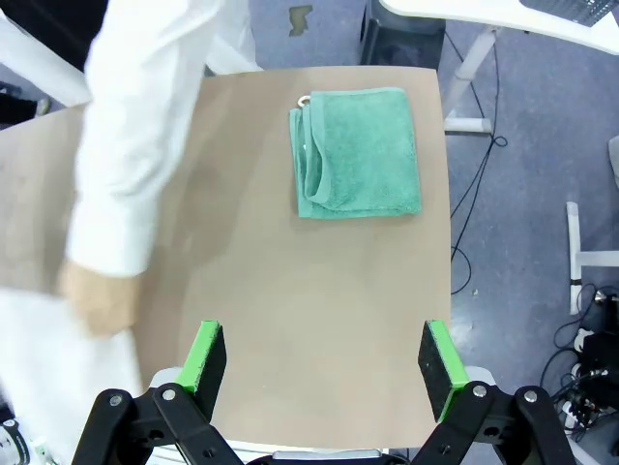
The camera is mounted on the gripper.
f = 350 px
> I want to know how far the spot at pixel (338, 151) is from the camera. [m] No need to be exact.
It's about 0.47 meters away.
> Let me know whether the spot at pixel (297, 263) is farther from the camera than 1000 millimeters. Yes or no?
No
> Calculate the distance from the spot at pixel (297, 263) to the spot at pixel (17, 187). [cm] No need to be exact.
I'd say 65 centimeters.
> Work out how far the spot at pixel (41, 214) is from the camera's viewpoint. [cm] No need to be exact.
Approximately 56 centimeters.
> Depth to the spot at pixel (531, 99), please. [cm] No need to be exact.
I'd say 133 centimeters.
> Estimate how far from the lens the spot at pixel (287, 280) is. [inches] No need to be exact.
20 inches from the camera.
